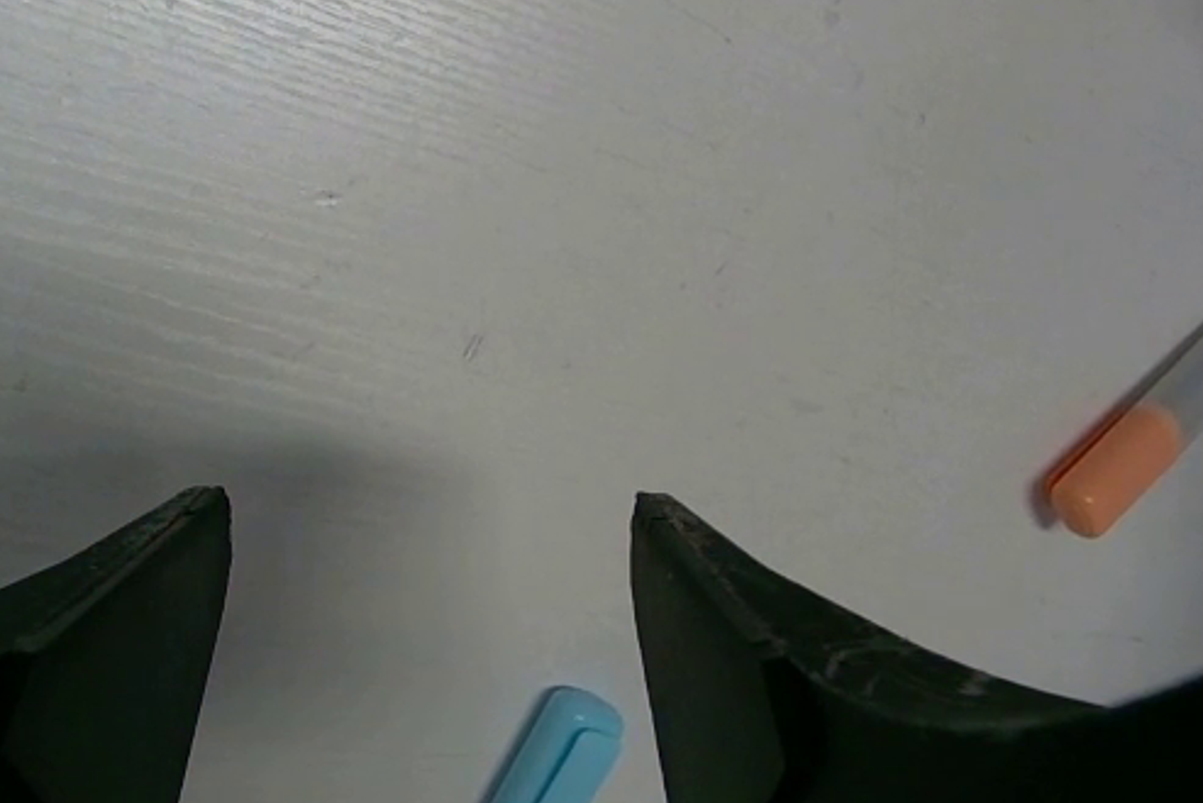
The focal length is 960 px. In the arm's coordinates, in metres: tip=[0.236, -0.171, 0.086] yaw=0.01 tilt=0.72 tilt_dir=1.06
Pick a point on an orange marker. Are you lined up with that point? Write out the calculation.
Orange marker: pixel (1109, 474)
Spot straight below the gripper: (306, 398)
Gap right in the picture: about 0.255 m
Gap up in the picture: about -0.049 m
Picture right, in the arm's axes = (cos(yaw), sin(yaw)) = (cos(0.01), sin(0.01)) = (1.000, 0.010)
Picture up, in the arm's axes = (-sin(yaw), cos(yaw)) = (-0.010, 1.000)
Move = gap right * picture right + gap up * picture up = 0.255 * (1.000, 0.010) + (-0.049) * (-0.010, 1.000) = (0.255, -0.046) m
New position = tip + move = (0.236, -0.171) + (0.255, -0.046) = (0.491, -0.217) m
Distance to move = sqrt(0.255^2 + (-0.046)^2) = 0.259 m
Lined up (within 0.02 m)? 0.259 >= 0.02, so no
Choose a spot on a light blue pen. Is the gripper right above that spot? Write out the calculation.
Light blue pen: pixel (557, 772)
Spot straight below the gripper: (306, 398)
Gap right in the picture: about 0.059 m
Gap up in the picture: about -0.107 m
Picture right, in the arm's axes = (cos(yaw), sin(yaw)) = (cos(0.01), sin(0.01)) = (1.000, 0.010)
Picture up, in the arm's axes = (-sin(yaw), cos(yaw)) = (-0.010, 1.000)
Move = gap right * picture right + gap up * picture up = 0.059 * (1.000, 0.010) + (-0.107) * (-0.010, 1.000) = (0.060, -0.106) m
New position = tip + move = (0.236, -0.171) + (0.060, -0.106) = (0.296, -0.277) m
Distance to move = sqrt(0.060^2 + (-0.106)^2) = 0.122 m
Lined up (within 0.02 m)? 0.122 >= 0.02, so no
